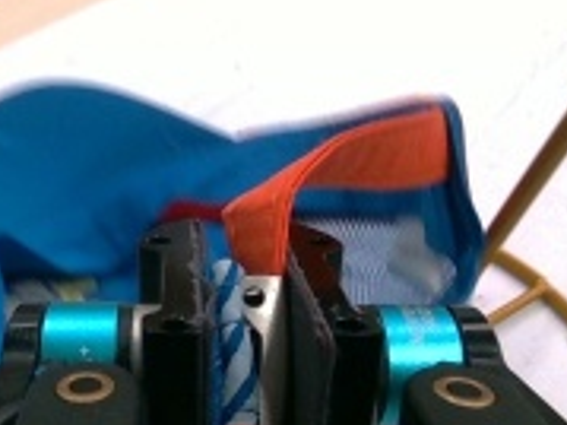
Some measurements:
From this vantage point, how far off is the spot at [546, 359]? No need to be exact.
26 centimeters
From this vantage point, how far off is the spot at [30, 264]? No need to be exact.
21 centimeters
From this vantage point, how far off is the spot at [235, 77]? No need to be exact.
35 centimeters
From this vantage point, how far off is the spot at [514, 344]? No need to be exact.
26 centimeters
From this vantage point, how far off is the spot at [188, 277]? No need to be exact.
9 centimeters
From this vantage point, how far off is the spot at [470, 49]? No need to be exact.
40 centimeters
